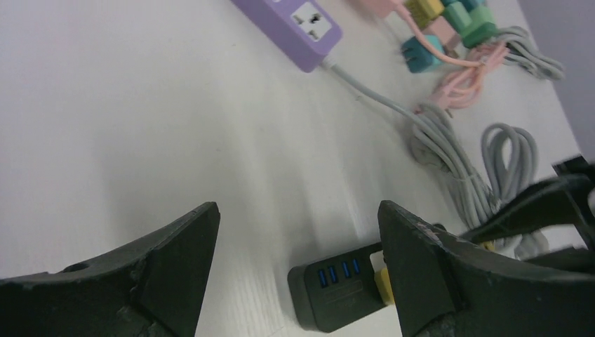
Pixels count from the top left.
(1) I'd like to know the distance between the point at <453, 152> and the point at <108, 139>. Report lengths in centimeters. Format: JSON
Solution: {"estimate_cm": 32.4}
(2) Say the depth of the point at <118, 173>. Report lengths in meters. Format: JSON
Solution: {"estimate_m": 0.205}
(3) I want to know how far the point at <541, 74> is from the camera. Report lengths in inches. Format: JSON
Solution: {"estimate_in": 21.7}
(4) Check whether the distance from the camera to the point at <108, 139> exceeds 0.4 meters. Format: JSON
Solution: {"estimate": false}
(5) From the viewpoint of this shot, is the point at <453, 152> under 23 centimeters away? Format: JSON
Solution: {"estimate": false}
